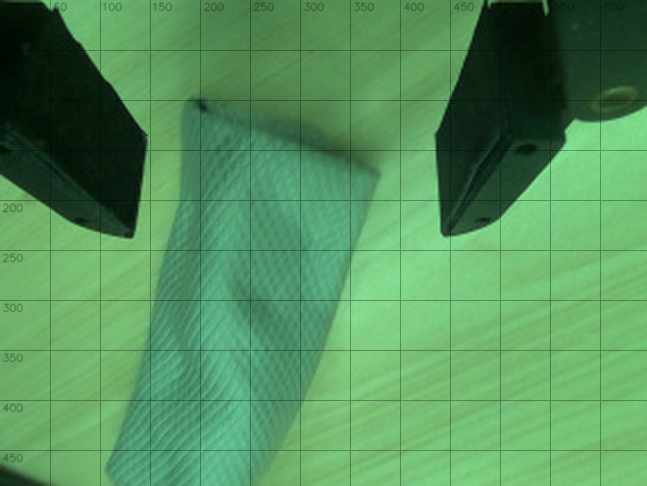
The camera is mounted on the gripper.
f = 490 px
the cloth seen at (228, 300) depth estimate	137 mm
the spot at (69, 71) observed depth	81 mm
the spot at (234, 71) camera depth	148 mm
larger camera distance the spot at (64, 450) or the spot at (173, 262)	The spot at (64, 450)
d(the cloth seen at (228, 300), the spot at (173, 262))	32 mm
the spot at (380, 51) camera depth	140 mm
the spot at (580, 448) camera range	163 mm
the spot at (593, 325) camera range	151 mm
